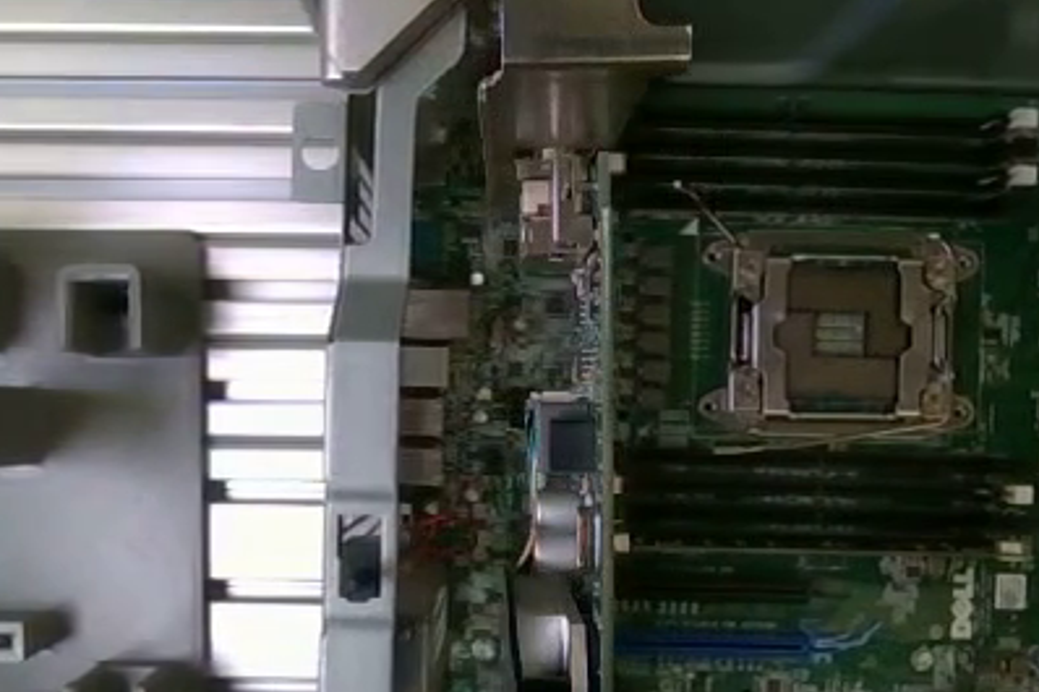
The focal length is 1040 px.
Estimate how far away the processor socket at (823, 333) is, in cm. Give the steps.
True size ≈ 8.1 cm
Edges: (731, 331), (950, 336)
Size in the image = √((950 - 731)² + (336 - 331)²) = 219 px
Distance = focal length × true size / size in the image = 1040 × 8.1 / 219 = 38.5 cm
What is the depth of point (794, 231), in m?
0.38
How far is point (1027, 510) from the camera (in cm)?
37.6
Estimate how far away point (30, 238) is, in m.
0.40
